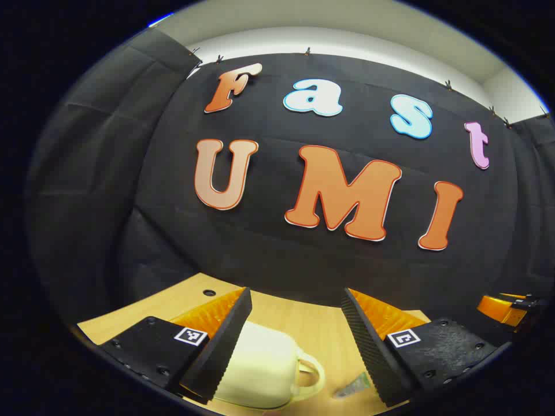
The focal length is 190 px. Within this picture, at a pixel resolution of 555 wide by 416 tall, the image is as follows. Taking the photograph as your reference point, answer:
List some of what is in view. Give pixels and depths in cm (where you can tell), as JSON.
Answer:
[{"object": "wooden table", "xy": [299, 323], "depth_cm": 64.5}, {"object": "cream suitcase", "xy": [265, 367]}]

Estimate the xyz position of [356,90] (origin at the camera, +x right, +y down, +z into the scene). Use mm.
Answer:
(293, -537, 545)

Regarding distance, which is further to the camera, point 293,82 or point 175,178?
point 175,178

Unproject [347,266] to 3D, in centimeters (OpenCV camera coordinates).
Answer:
(27.5, 26.6, 66.3)

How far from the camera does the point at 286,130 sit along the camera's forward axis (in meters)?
0.65

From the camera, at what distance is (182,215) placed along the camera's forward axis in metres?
0.83

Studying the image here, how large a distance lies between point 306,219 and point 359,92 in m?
0.62

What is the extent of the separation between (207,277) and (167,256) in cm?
25.9

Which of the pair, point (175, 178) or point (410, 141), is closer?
point (410, 141)

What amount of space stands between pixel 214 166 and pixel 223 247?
0.41 m

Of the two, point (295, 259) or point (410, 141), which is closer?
point (410, 141)

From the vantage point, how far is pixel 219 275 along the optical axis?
2.772 ft

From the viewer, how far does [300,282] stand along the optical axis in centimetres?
73.2

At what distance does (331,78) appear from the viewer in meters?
0.57

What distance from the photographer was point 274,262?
746 mm

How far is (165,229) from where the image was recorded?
883mm

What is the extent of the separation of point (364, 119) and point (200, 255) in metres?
1.00

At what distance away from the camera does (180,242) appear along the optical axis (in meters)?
0.87
